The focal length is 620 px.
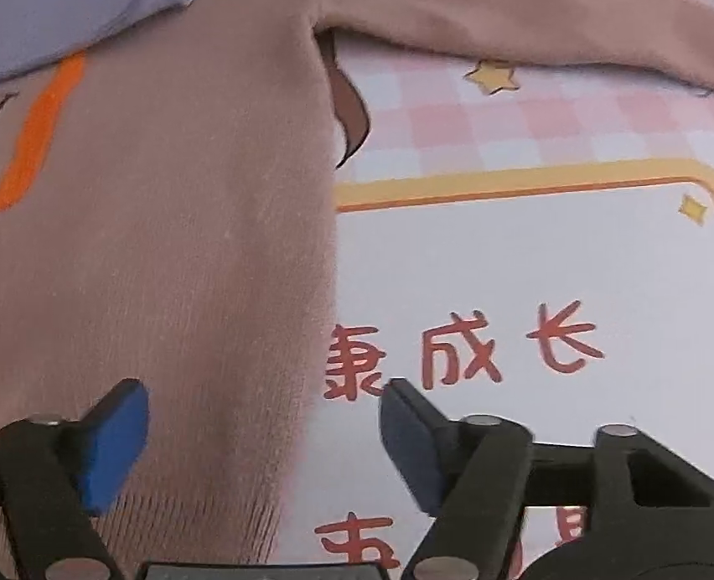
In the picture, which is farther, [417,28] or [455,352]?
[417,28]

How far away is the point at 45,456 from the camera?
7.8 cm

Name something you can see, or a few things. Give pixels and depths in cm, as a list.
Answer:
- table [700, 121]: 26.3 cm

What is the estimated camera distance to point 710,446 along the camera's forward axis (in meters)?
0.178

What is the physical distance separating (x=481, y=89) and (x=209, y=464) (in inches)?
7.90

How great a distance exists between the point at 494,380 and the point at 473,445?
0.103m

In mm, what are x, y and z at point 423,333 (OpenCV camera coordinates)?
(22, 14, 204)

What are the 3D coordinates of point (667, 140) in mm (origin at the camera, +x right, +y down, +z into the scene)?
(143, -64, 255)

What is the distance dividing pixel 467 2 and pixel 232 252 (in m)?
0.192

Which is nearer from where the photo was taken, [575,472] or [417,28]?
[575,472]

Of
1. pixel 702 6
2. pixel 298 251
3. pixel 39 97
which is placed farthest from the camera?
pixel 702 6

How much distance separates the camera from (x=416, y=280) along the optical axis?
0.708 feet

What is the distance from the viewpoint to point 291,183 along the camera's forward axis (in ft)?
0.753

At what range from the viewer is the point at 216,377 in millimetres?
186

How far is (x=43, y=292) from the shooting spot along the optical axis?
20.4cm

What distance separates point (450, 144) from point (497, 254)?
0.188 ft

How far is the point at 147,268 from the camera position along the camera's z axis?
210 mm

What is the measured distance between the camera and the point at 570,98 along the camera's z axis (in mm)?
270
